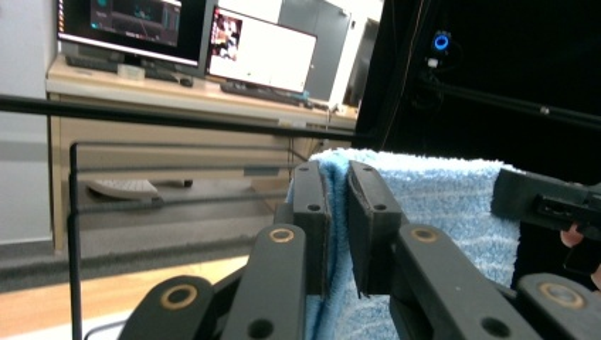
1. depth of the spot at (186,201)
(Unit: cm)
about 184.9 centimetres
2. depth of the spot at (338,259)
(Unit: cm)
about 9.6 centimetres
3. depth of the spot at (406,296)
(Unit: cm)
about 6.9 centimetres
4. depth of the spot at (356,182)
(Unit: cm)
about 9.3 centimetres
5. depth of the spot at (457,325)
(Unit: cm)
about 4.6 centimetres
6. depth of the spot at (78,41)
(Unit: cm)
about 135.0 centimetres
